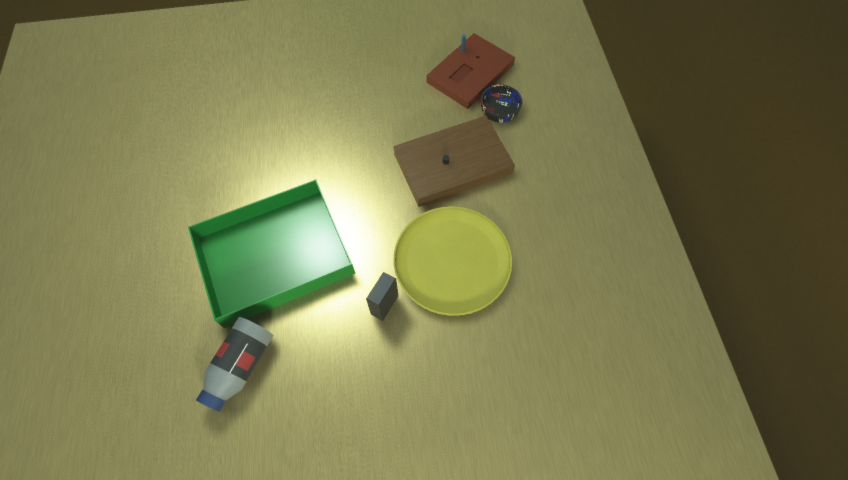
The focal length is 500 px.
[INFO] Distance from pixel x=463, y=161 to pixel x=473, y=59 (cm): 20.2
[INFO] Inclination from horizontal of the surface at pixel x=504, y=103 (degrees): 0
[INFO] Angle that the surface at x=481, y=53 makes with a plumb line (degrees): 89
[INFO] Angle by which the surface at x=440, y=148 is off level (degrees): 0
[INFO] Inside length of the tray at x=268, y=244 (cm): 17.4
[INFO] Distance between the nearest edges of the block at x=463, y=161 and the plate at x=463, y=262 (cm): 1.7
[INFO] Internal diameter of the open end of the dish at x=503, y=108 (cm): 5.8
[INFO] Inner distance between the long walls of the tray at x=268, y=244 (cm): 13.6
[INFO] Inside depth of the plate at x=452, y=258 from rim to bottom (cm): 0.9
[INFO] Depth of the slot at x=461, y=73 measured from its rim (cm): 0.5
